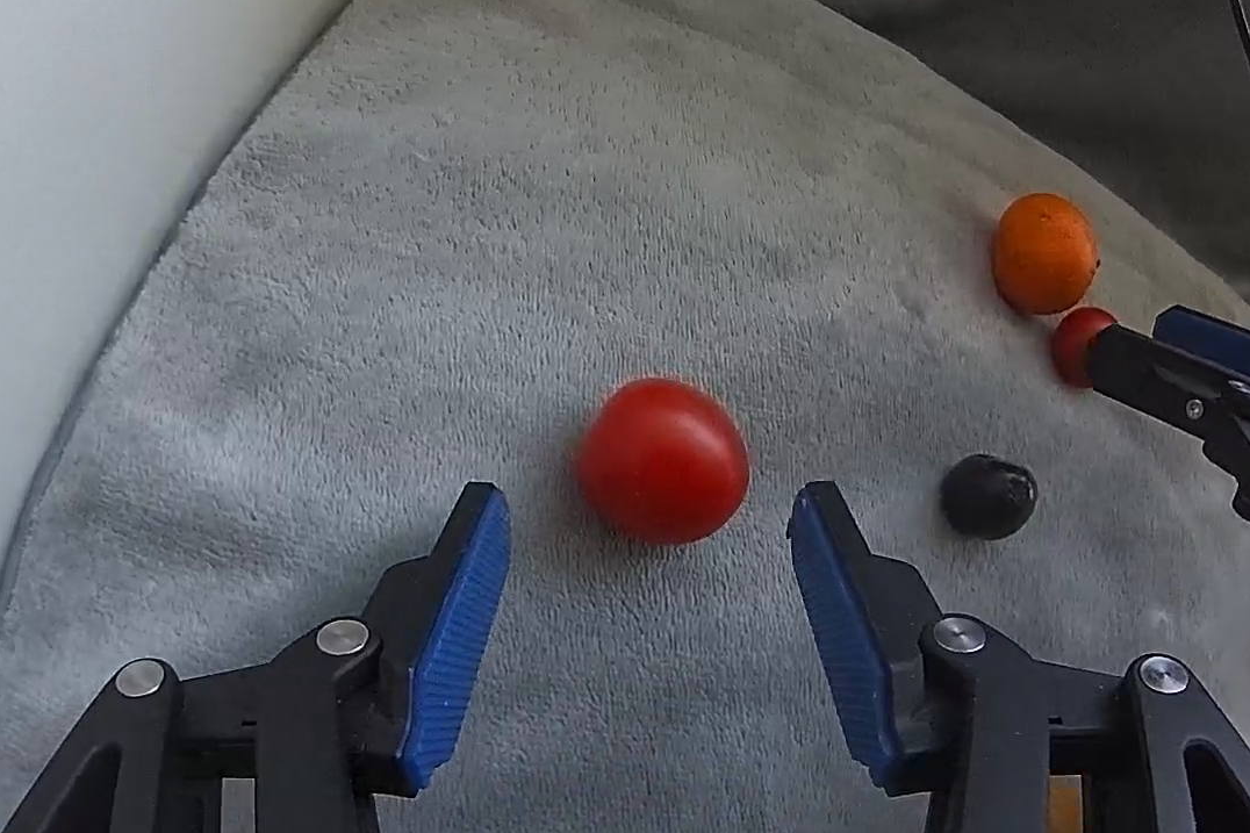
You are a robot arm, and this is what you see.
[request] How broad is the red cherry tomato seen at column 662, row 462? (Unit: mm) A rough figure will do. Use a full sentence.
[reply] The width across the red cherry tomato seen at column 662, row 462 works out to 32 mm.
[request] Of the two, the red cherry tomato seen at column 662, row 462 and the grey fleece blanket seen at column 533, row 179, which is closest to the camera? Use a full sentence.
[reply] The red cherry tomato seen at column 662, row 462 and the grey fleece blanket seen at column 533, row 179 differ in depth, and the closer of them is the red cherry tomato.
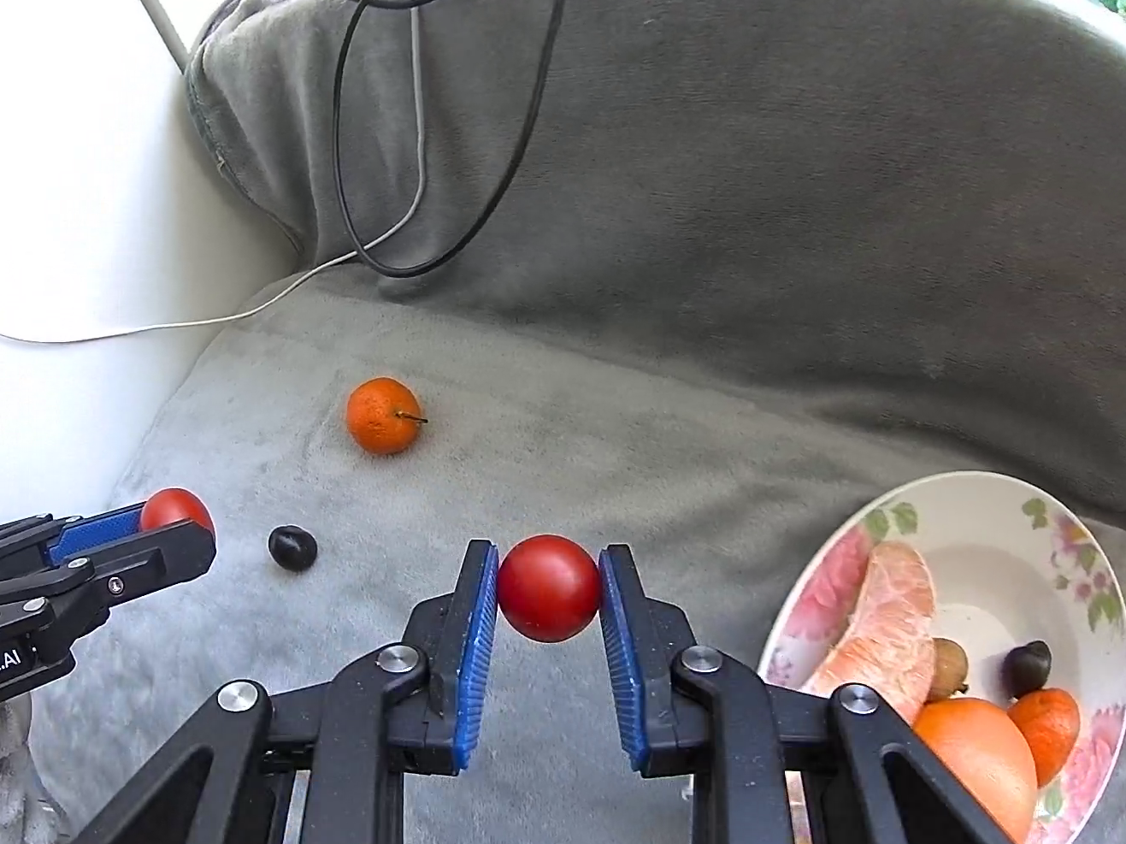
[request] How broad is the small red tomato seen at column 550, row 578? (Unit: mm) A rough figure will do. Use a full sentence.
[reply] The width across the small red tomato seen at column 550, row 578 works out to 24 mm.
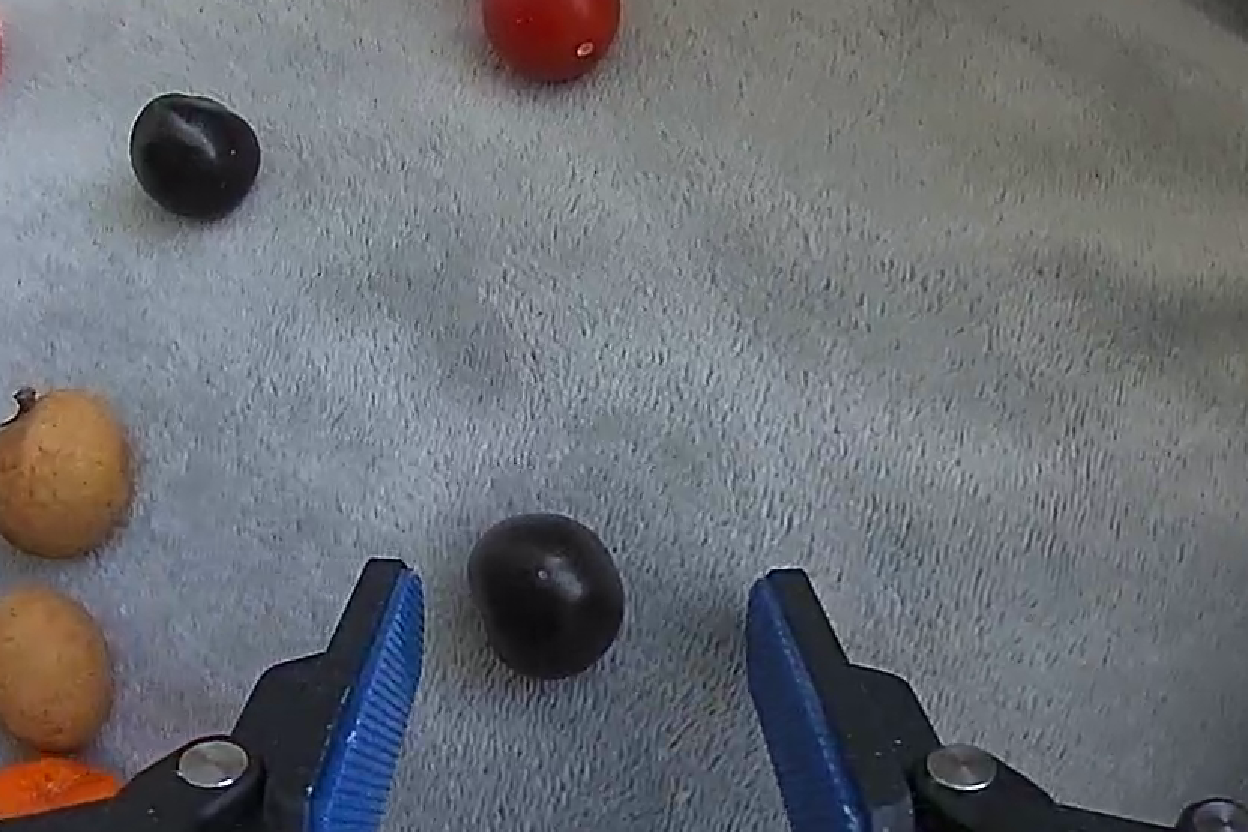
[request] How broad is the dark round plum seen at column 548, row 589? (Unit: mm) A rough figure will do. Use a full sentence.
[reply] The width across the dark round plum seen at column 548, row 589 works out to 19 mm.
